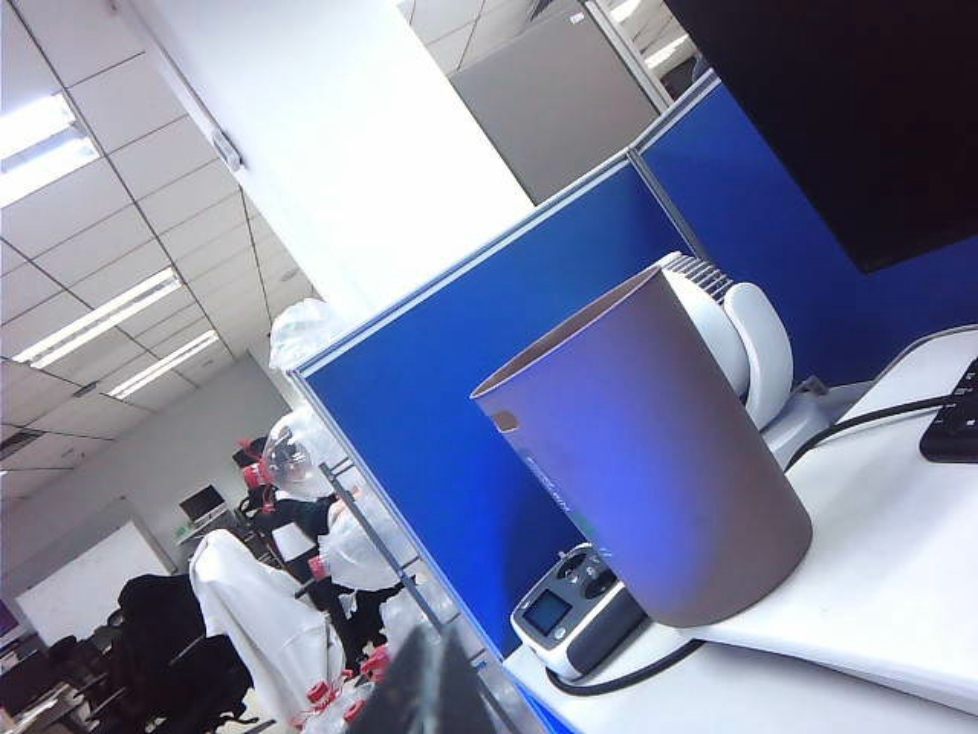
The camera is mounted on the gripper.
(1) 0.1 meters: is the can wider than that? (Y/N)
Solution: Y
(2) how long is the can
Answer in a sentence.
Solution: The maximum extent of the can is roughly 0.298 meters.
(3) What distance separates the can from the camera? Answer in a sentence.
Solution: Along the camera's viewing axis, the can is 0.522 meters out.
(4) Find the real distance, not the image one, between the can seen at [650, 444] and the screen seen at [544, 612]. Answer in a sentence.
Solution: Measured in 3D, the distance from the can to the screen is 0.350 meters.
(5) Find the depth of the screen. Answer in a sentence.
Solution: The range from the camera to the screen is 0.788 meters.
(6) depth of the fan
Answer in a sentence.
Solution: The z-distance from the camera to the fan is 0.788 meters.
